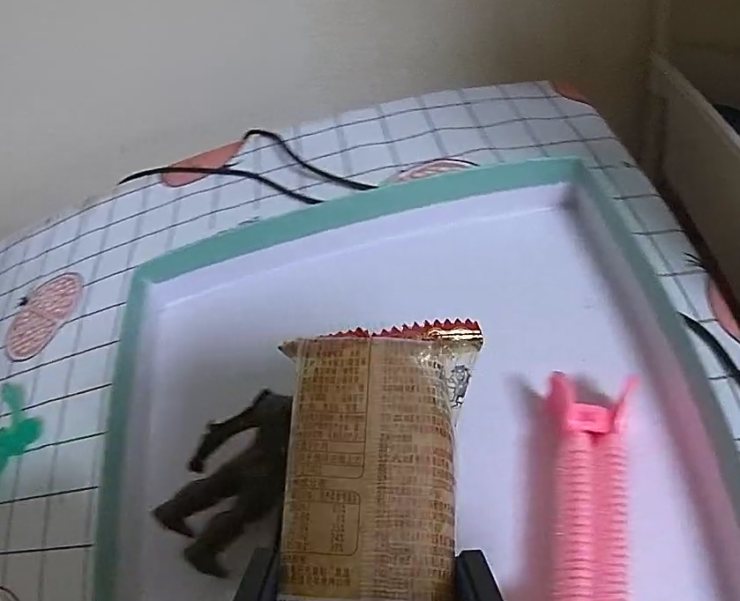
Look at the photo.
pixel <458, 233> z-depth	26.9 centimetres
point-to-point distance pixel <4, 92>–pixel <458, 233>	33.0 centimetres
est. distance pixel <255, 372> to pixel <201, 395>	2.7 centimetres
pixel <4, 92> z-depth	30.8 centimetres
pixel <266, 293> range from camera	26.4 centimetres
z offset pixel <201, 395> from pixel <394, 553>	13.3 centimetres
point-to-point distance pixel <266, 293>–pixel <394, 553>	18.1 centimetres
